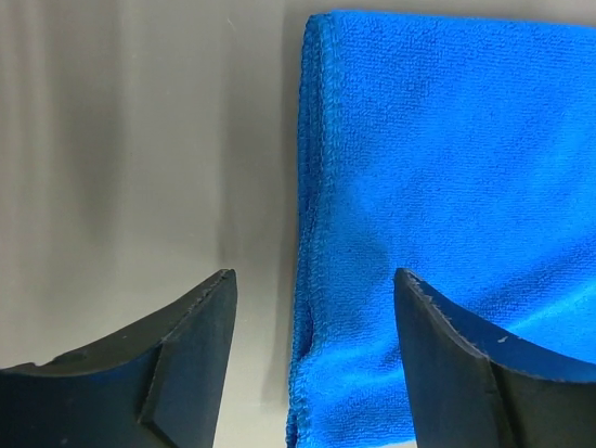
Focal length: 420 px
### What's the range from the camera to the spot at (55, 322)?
Roughly 150 millimetres.

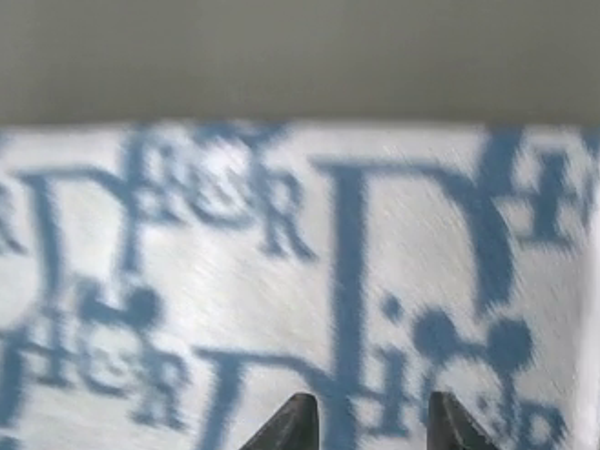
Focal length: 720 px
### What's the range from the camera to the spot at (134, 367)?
Roughly 223 millimetres.

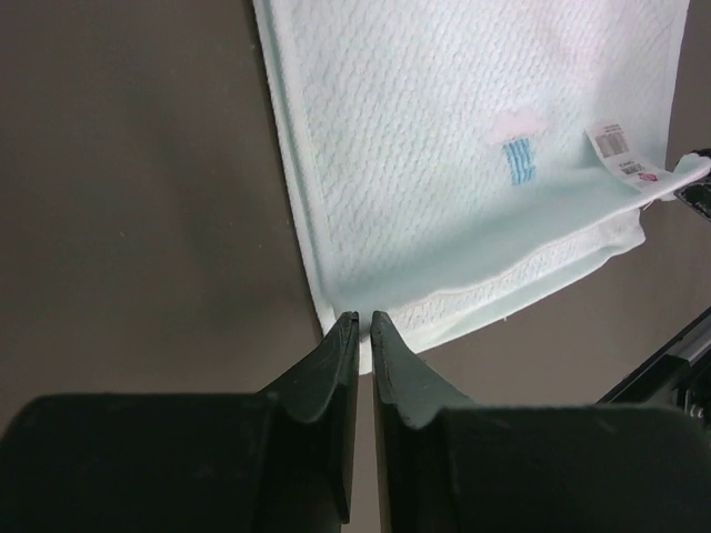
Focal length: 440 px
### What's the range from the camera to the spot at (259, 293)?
Roughly 158 millimetres.

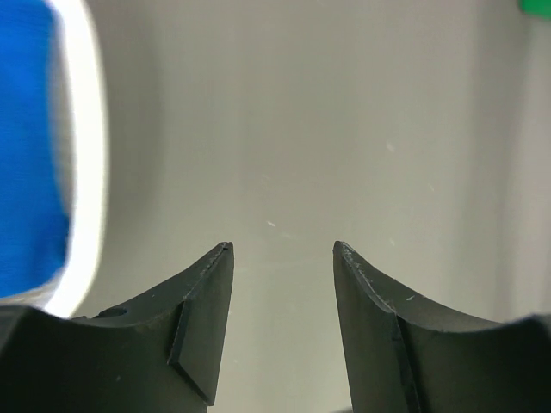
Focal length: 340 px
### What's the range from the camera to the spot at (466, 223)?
Roughly 420 millimetres.

